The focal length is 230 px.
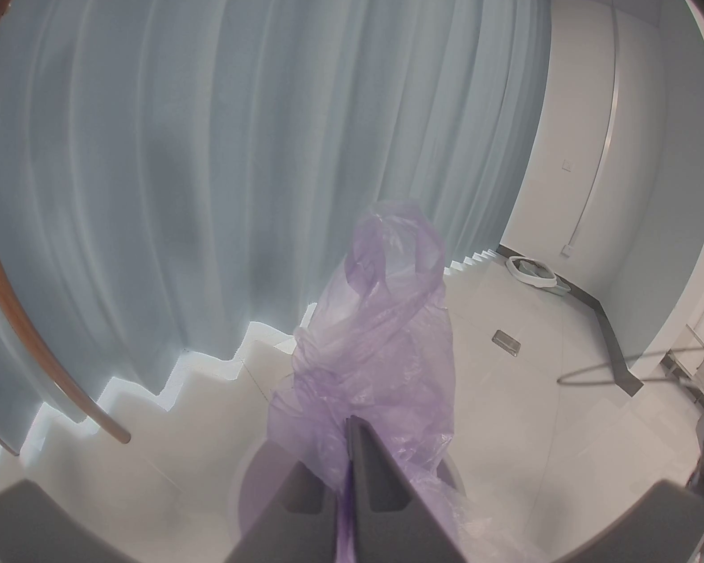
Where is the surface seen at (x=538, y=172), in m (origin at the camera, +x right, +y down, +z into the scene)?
(1.518, -0.914, 1.511)

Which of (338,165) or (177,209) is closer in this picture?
(177,209)

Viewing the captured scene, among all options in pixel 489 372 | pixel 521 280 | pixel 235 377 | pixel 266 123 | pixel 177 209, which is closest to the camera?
pixel 177 209

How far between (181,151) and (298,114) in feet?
0.679

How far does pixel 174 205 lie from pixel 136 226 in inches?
2.97

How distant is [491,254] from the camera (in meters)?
1.846

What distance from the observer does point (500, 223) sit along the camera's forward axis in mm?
1644

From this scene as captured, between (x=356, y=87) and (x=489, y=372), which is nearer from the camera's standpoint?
(x=356, y=87)

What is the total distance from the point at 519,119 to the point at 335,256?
146.5 cm

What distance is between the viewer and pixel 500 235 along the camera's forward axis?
1824 millimetres

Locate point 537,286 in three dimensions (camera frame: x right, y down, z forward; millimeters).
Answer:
(1351, 14, 1437)

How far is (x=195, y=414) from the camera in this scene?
371 mm

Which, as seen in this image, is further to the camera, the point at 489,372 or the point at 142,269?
the point at 489,372

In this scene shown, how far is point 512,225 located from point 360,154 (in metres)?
1.886

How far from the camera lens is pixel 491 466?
14.66 inches

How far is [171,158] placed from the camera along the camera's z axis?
0.268 meters

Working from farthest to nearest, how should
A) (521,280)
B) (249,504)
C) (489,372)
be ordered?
(521,280) → (489,372) → (249,504)

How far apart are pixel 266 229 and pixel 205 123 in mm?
252

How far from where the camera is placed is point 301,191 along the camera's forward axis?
1.379 feet

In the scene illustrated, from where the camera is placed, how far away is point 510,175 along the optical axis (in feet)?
4.411

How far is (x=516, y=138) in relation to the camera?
114.7 cm

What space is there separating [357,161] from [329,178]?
0.079 meters

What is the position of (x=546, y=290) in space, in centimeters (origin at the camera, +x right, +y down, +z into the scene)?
(146.8, 4.2, 145.4)
